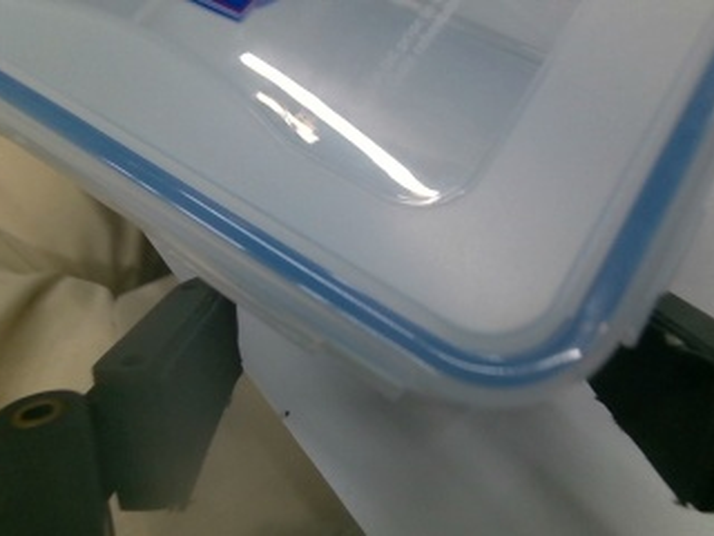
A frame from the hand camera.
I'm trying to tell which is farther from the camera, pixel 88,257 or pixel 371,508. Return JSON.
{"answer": "pixel 88,257"}

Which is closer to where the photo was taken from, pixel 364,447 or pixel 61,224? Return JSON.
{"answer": "pixel 364,447"}

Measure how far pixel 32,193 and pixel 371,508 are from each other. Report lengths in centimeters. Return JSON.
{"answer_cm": 31.0}

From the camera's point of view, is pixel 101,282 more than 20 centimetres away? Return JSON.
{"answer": true}

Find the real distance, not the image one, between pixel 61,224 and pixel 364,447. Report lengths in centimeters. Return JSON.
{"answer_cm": 29.3}

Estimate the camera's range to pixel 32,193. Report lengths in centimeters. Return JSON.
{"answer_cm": 32.0}

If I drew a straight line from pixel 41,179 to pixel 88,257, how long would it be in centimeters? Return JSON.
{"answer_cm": 5.8}

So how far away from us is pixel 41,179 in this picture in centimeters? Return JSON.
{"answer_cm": 32.2}

